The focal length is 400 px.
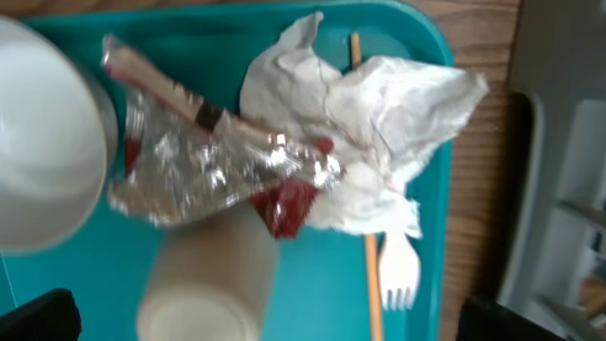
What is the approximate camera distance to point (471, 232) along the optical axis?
0.267 meters

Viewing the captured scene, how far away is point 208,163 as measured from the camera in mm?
190

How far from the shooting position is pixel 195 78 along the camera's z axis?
22.7 centimetres

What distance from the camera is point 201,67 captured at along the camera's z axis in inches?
8.85

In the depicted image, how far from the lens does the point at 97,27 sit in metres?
0.207

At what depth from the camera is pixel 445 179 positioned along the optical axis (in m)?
0.237

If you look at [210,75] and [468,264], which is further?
[468,264]

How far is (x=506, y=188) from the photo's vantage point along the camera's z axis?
259 millimetres

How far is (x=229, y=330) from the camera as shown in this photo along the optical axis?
0.178m

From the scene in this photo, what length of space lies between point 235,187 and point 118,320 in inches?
6.34

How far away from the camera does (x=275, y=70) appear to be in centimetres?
20.9

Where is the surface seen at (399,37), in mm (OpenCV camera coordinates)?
(52, -73, 223)

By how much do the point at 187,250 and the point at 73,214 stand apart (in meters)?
0.073

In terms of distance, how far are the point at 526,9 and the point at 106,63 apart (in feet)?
0.718

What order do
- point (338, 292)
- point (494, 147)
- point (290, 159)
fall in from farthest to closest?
1. point (338, 292)
2. point (494, 147)
3. point (290, 159)

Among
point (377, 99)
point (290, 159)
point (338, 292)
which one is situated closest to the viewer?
point (290, 159)

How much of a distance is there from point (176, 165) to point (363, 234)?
12.8 centimetres

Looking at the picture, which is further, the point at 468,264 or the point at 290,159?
the point at 468,264

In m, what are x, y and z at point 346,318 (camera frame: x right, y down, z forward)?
(0.030, 0.102, 0.279)

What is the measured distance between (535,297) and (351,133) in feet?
0.418

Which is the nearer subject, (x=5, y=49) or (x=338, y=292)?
(x=5, y=49)

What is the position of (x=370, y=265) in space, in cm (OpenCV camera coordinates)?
(4.3, 6.1, 26.2)

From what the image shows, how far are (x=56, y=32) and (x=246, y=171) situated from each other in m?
0.134
